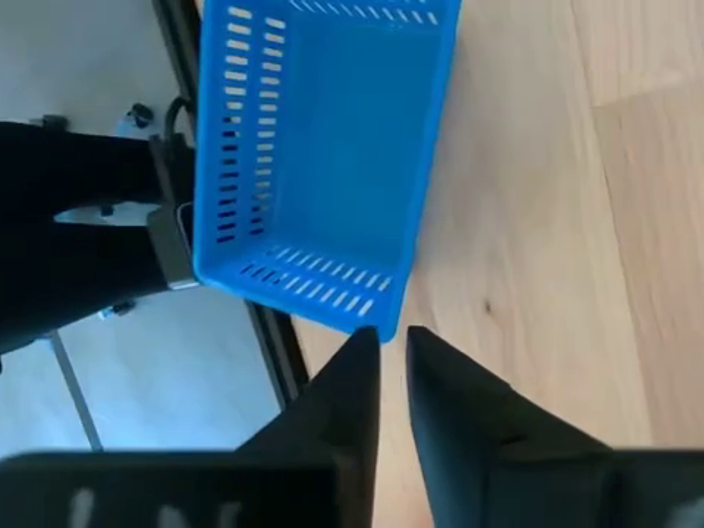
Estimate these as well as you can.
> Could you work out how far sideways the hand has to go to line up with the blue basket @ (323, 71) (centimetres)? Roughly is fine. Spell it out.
Three centimetres to the left
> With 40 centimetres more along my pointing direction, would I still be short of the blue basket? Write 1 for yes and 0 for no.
0
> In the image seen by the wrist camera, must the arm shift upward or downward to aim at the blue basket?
Up
